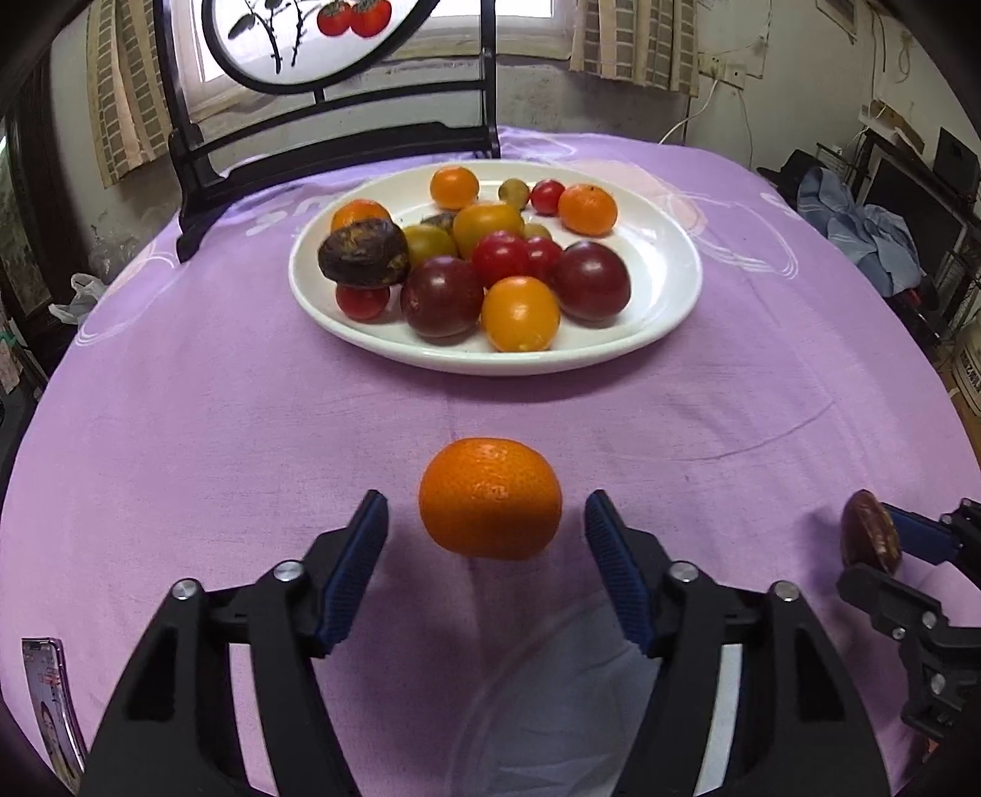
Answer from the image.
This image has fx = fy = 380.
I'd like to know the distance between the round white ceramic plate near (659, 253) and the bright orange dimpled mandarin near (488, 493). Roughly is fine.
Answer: 8 in
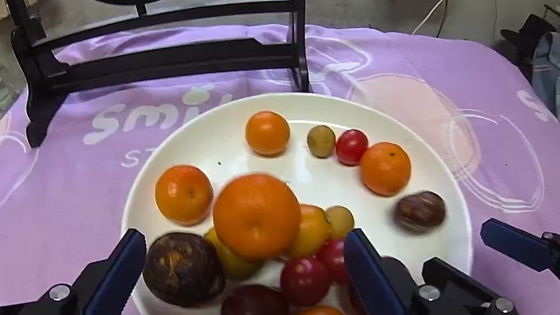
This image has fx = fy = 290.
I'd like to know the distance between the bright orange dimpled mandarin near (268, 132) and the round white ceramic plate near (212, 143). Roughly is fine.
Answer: 2 in
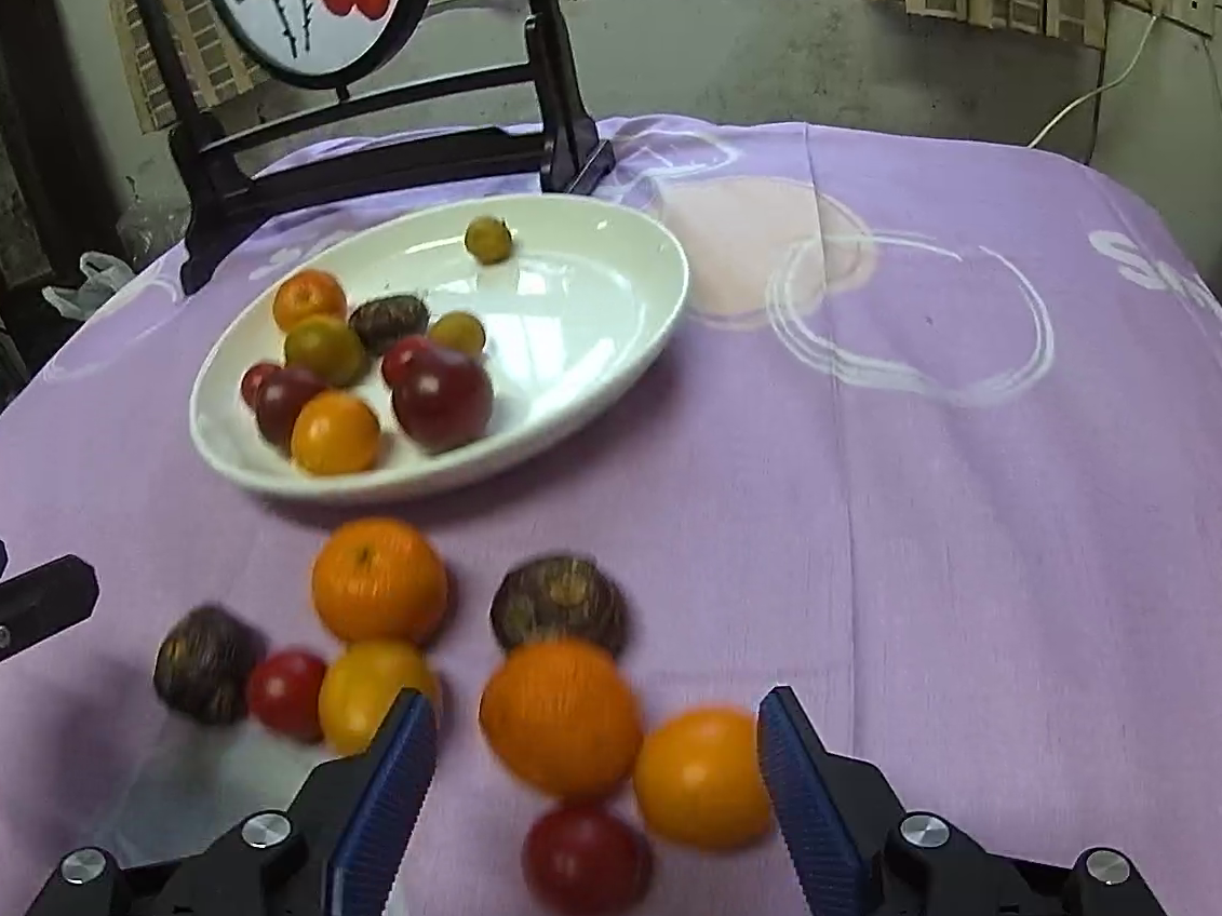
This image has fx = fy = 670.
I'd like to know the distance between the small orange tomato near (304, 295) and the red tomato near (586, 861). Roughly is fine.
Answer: 13 in
